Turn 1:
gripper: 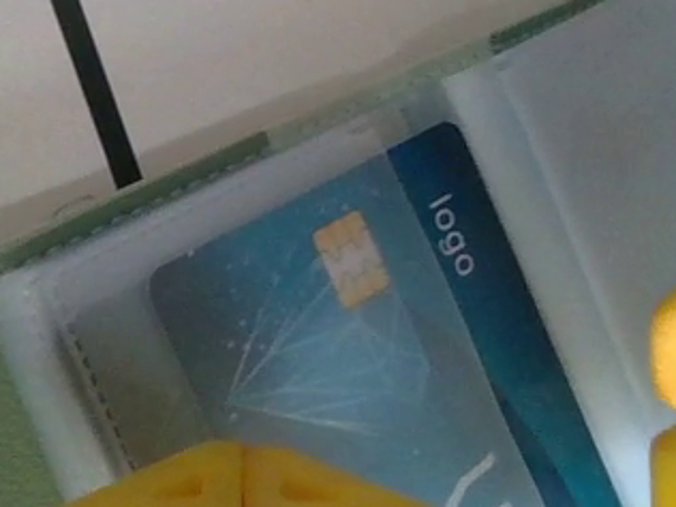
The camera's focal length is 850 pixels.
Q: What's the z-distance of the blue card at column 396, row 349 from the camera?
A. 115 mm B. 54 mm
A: A. 115 mm
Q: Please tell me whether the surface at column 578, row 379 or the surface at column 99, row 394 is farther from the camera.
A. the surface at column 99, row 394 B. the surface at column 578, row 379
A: B. the surface at column 578, row 379
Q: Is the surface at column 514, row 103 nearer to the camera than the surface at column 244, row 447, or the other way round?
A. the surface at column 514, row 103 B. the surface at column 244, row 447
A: B. the surface at column 244, row 447
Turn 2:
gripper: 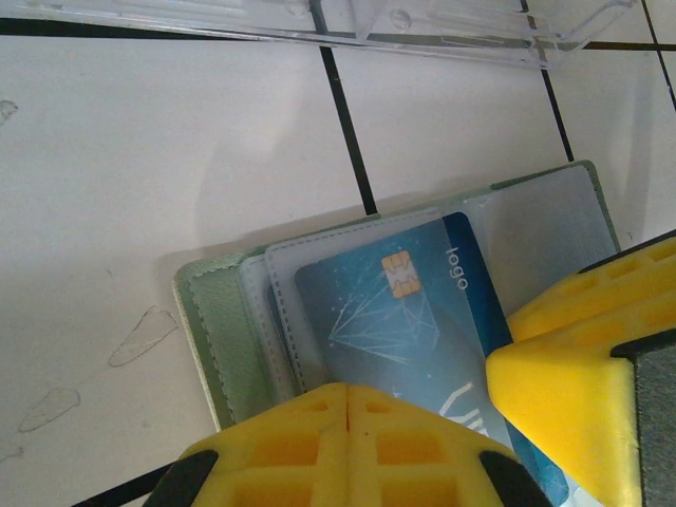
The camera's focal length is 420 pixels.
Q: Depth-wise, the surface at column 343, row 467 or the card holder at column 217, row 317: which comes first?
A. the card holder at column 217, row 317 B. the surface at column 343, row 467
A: B. the surface at column 343, row 467
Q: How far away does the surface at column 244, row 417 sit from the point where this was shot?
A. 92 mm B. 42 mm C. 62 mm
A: A. 92 mm
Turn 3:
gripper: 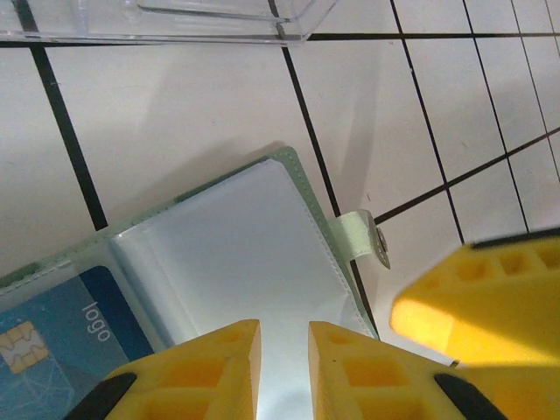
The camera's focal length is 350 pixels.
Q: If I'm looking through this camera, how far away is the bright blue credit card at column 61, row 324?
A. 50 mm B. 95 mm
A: B. 95 mm
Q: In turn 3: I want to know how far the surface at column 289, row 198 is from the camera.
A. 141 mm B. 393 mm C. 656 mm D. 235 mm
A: A. 141 mm
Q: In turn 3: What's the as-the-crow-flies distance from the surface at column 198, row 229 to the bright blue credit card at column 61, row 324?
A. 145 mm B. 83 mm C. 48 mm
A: C. 48 mm
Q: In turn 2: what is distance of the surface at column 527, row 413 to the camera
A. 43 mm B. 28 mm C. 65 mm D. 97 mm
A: D. 97 mm
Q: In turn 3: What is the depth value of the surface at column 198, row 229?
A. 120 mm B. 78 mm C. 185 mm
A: A. 120 mm
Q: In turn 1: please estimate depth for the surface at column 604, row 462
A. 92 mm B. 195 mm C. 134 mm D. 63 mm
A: C. 134 mm
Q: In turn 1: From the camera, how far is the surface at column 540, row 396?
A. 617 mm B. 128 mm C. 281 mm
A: B. 128 mm
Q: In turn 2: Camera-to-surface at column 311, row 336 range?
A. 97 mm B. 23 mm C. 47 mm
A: A. 97 mm
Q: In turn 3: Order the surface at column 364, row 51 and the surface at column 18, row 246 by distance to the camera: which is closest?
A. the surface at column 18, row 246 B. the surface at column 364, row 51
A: A. the surface at column 18, row 246
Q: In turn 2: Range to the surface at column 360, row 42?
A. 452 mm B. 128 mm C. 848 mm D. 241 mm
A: B. 128 mm
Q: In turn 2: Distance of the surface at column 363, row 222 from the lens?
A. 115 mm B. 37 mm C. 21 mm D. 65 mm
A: A. 115 mm
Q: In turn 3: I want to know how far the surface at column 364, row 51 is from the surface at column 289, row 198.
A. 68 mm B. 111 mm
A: B. 111 mm
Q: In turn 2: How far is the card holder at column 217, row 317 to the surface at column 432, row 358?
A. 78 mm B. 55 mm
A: B. 55 mm
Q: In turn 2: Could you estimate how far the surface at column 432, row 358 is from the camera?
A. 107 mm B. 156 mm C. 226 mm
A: A. 107 mm
